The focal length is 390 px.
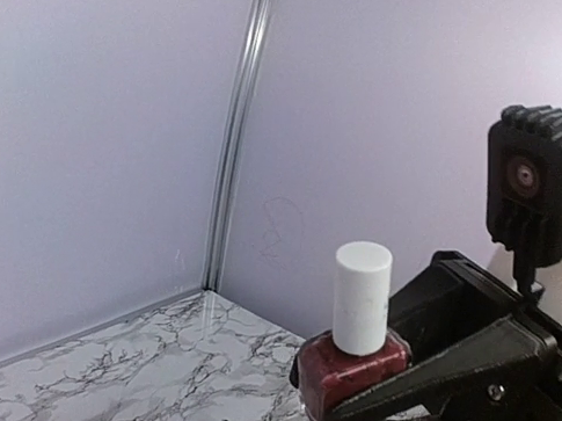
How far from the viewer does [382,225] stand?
2.280ft

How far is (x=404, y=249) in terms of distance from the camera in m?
0.68

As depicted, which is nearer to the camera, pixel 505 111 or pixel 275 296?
pixel 505 111

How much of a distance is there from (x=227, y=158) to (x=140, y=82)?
0.28 meters

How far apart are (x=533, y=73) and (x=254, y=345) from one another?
0.69 metres

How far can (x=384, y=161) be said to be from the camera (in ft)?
2.24

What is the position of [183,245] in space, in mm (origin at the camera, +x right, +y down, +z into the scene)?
(-212, 73, 832)

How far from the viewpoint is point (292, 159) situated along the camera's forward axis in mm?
787

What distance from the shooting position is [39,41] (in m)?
0.46

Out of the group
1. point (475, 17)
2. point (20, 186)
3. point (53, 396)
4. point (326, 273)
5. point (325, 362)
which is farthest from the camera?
point (326, 273)

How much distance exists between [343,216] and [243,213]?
24.2cm

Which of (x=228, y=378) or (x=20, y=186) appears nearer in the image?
(x=20, y=186)

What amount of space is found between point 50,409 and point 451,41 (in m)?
0.84

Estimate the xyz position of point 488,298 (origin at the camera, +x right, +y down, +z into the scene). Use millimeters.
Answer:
(84, 35, 140)

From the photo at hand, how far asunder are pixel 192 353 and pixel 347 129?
49.0cm

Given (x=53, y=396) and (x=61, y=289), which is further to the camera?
(x=61, y=289)

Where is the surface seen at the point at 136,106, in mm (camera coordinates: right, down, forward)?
(-254, -184, 640)

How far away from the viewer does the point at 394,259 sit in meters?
0.69

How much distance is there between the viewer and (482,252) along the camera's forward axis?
59.8 cm

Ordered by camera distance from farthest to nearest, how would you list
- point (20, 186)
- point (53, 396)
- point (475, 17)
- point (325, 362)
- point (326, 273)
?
point (326, 273), point (475, 17), point (20, 186), point (53, 396), point (325, 362)

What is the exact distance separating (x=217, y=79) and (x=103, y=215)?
13.96 inches

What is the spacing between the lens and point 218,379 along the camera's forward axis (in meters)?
0.58

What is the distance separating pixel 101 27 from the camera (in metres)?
0.53
